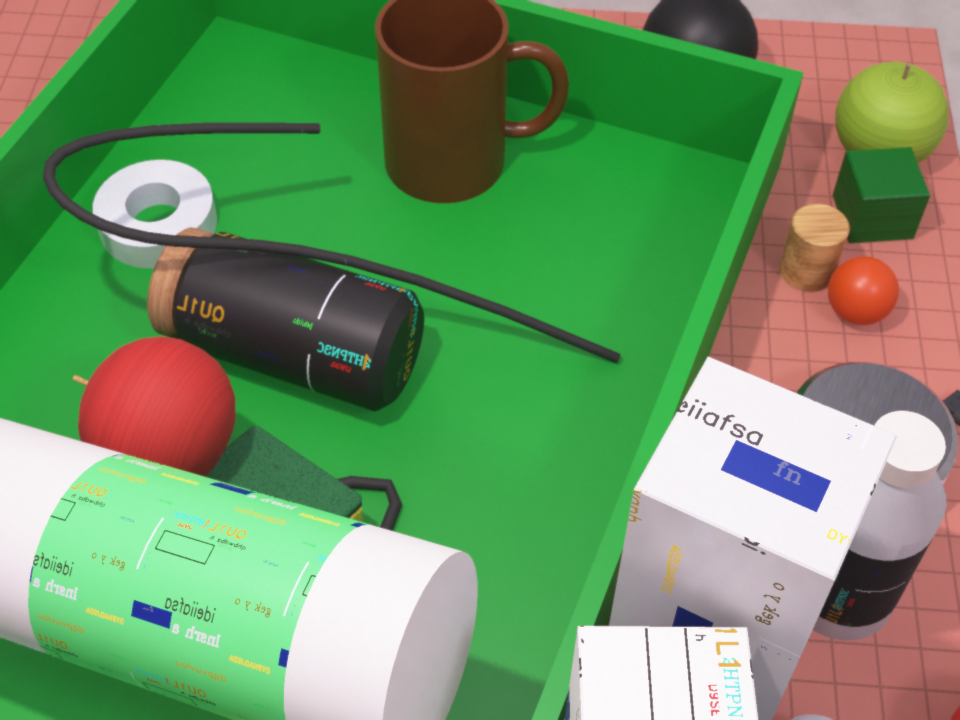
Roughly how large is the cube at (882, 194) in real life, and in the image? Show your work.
Actual span: about 5.9 cm
Endpoints: (833, 198), (928, 191)
Span in pixels = sqrt((928 - 833)^2 + (198 - 191)^2) = 95 px
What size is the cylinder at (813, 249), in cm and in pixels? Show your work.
Actual span: about 5.0 cm
Endpoints: (802, 290), (826, 205)
Span in pixels = sqrt((826 - 802)^2 + (290 - 205)^2) = 88 px
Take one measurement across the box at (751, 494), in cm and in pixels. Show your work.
Actual span: about 9.6 cm
Endpoints: (694, 626), (795, 394)
Span in pixels = sqrt((795 - 694)^2 + (626 - 394)^2) = 253 px
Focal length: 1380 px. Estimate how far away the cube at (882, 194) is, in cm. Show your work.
Distance from the camera = focal length * actual span / span in pixels = 1380 * 5.9 / 95 = 85.7 cm
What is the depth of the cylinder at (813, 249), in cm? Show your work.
Distance from the camera = focal length * actual span / span in pixels = 1380 * 5.0 / 88 = 78.4 cm
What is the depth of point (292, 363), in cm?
70.8
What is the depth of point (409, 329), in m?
0.72
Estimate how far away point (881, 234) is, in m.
0.81
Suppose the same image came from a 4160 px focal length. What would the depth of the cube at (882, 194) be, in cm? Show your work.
Distance from the camera = focal length * actual span / span in pixels = 4160 * 5.9 / 95 = 258.4 cm
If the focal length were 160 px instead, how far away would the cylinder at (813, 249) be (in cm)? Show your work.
Distance from the camera = focal length * actual span / span in pixels = 160 * 5.0 / 88 = 9.1 cm
